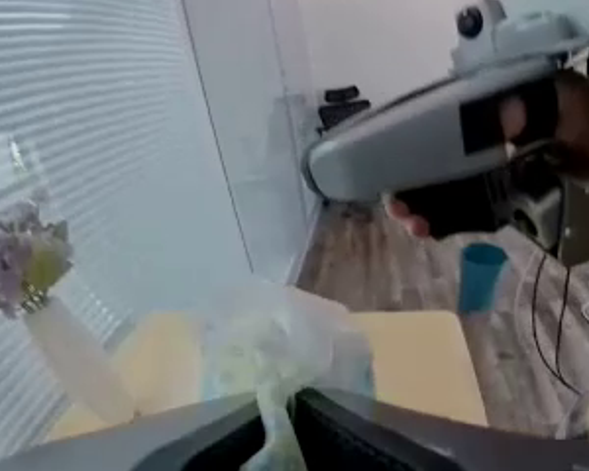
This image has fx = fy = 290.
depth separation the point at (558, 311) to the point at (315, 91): 1.584 meters
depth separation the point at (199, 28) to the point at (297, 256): 1.071 meters
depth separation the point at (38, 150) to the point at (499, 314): 0.835 meters
